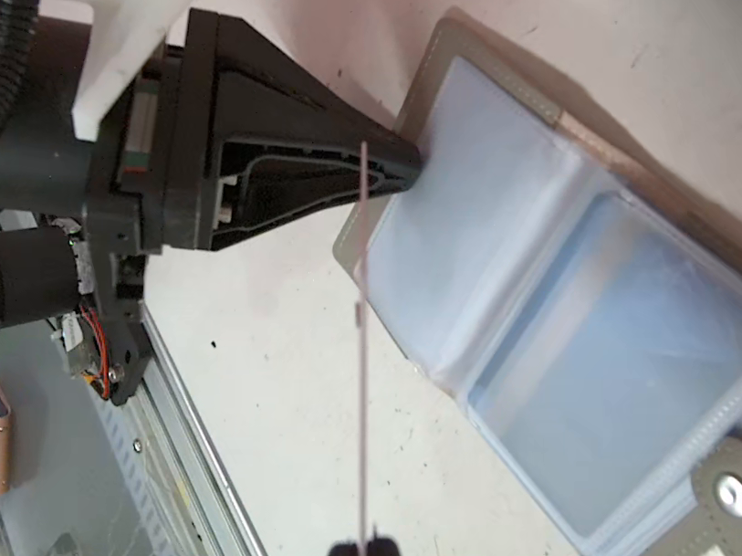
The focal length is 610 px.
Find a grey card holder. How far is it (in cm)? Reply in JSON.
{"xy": [657, 364], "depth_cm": 17.1}
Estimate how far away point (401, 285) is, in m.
0.239
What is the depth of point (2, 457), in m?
0.659
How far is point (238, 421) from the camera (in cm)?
34.6
